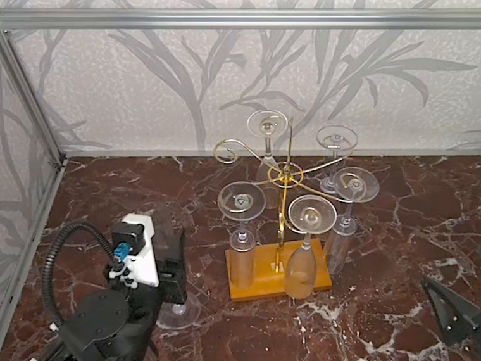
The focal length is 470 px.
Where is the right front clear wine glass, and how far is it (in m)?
(353, 185), 0.720 m
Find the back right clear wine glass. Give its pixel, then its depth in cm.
(333, 139), 80.1 cm
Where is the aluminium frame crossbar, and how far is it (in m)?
(4, 19), 0.953 m
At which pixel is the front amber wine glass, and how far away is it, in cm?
(311, 215), 68.9 cm
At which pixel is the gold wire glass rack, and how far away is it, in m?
(285, 176), 0.760 m
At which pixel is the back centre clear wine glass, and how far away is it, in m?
(269, 123), 0.812 m
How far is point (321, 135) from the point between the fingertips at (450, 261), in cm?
31.9
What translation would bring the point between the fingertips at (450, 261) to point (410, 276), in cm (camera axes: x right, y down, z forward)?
8.9, 9.3, 42.6
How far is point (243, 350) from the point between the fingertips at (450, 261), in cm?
47.5
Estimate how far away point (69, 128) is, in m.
1.212
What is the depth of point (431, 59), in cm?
106.9
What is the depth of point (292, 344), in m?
0.908
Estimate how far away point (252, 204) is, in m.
0.700
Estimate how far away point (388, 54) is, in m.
1.065
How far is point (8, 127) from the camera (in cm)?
106.1
